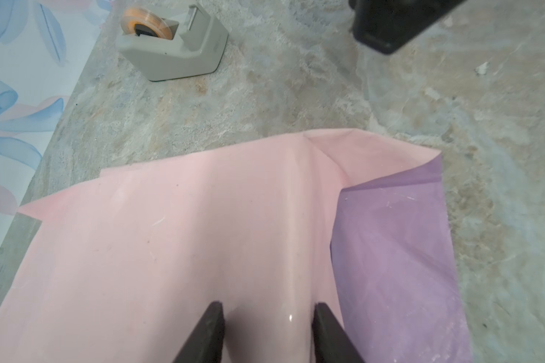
Would a gripper entering from the left border of the photo reach the tape roll sooner than one entering from the right border?
Answer: yes
If this photo were flipped left to right, which half would the tape roll appear in, right or left?
Answer: right
